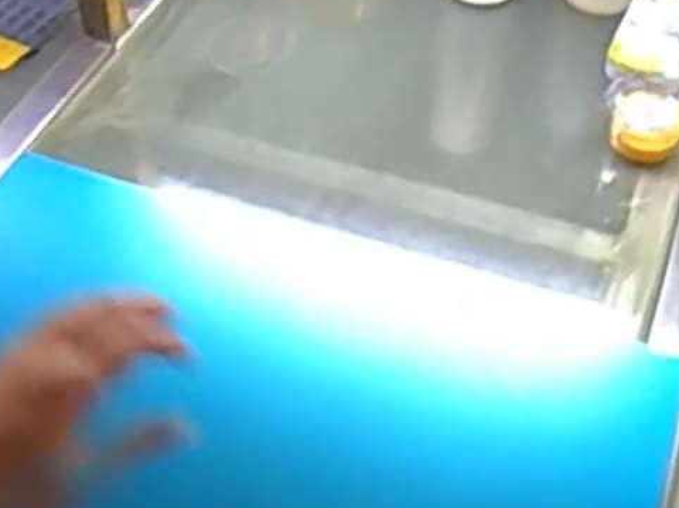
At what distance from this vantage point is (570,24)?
0.921 metres

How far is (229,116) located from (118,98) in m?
0.091

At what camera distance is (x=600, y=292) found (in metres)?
0.725

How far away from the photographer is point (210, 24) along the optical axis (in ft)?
2.968

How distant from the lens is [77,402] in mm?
450

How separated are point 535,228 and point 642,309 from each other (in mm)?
92

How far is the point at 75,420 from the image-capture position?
447 millimetres

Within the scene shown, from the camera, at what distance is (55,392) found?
44.9cm

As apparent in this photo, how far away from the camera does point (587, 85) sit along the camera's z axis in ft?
3.127

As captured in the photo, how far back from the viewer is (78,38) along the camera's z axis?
0.839m

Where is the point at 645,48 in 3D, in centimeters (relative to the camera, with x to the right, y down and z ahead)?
(24.4, -16.4, 83.7)

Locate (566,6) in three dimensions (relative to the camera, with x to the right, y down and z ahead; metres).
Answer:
(0.200, -0.218, 0.919)

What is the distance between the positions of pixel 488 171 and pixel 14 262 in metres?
0.467

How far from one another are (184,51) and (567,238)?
36.6 centimetres

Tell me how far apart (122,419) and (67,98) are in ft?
1.285

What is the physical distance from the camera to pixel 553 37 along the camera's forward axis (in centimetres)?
91.5

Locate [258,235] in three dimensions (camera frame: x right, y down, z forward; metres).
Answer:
(-0.073, -0.016, 0.921)
